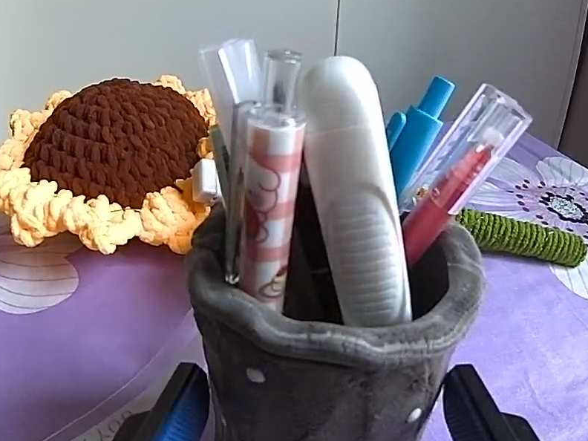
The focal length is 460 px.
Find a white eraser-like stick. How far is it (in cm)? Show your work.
Position in the image: (347, 157)
Opposite edges: (315, 199), (393, 186)
Apparent size = √((393 - 315)² + (199 - 186)²) = 79 px
Actual size ≈ 1.5 cm
Distance from the camera = focal length · actual size / apparent size = 460 · 1.5 / 79 = 8.7 cm
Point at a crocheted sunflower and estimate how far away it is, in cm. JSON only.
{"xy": [99, 167], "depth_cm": 23.8}
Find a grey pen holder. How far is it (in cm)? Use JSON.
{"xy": [321, 412], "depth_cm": 9.0}
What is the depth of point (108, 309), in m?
0.221
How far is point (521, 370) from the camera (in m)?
0.206
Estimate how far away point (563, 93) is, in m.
0.832
